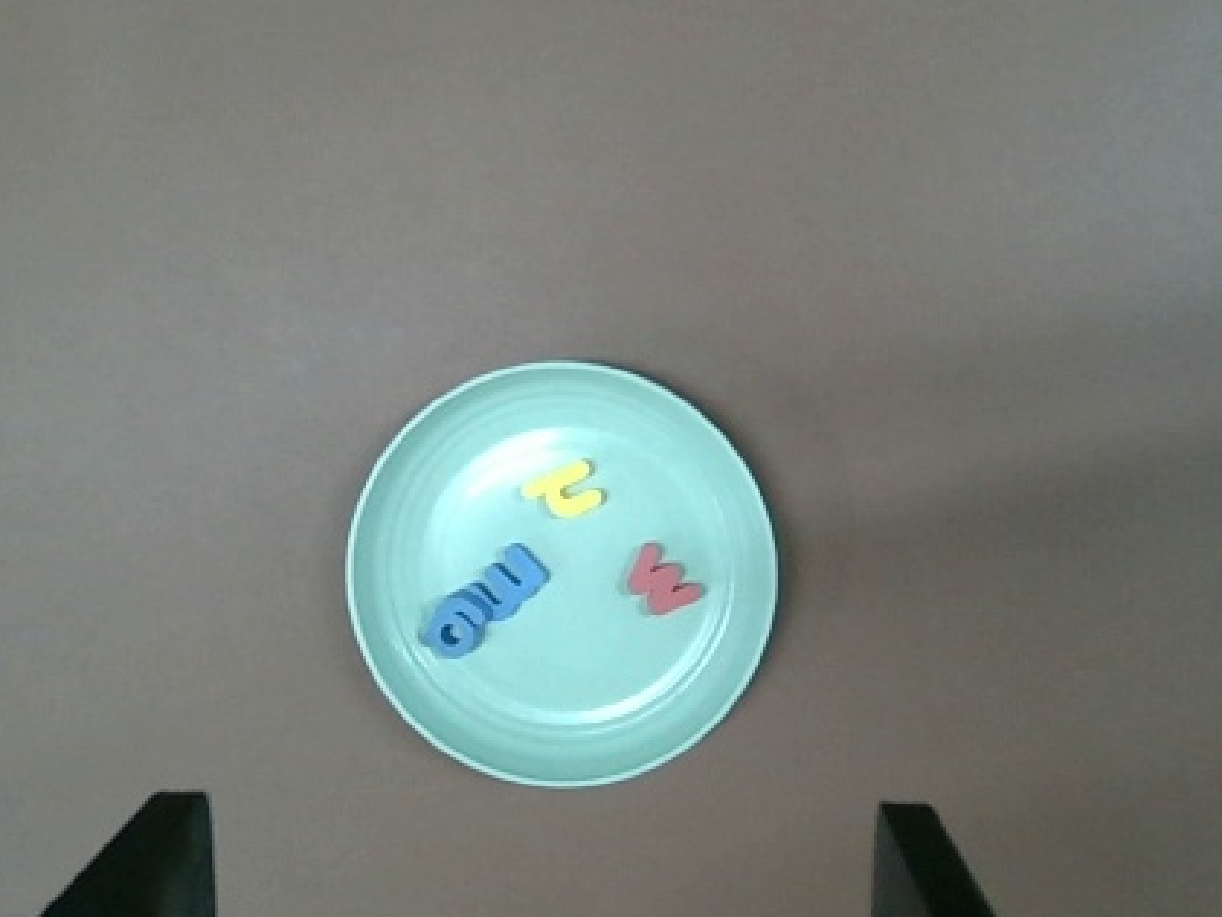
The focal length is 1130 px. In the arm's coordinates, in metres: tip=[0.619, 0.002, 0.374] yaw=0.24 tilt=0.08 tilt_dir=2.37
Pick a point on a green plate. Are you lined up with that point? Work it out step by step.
Green plate: at (567, 636)
Going straight down, the gripper lands at: (630, 543)
Offset right in the image ~ -0.032 m
Offset up in the image ~ -0.045 m
Image right, in the arm's axes = (cos(yaw), sin(yaw)) = (cos(0.24), sin(0.24)) = (0.971, 0.238)
Image up, in the arm's axes = (-sin(yaw), cos(yaw)) = (-0.238, 0.971)
Move = offset right * image right + offset up * image up = -0.032 * (0.971, 0.238) + (-0.045) * (-0.238, 0.971) = (-0.020, -0.051) m
New position = tip + move = (0.619, 0.002) + (-0.020, -0.051) = (0.599, -0.049) m
Distance to move = sqrt((-0.020)**2 + (-0.051)**2) = 0.055 m
Lined up (within 0.02 m)? 0.055 >= 0.02, so no
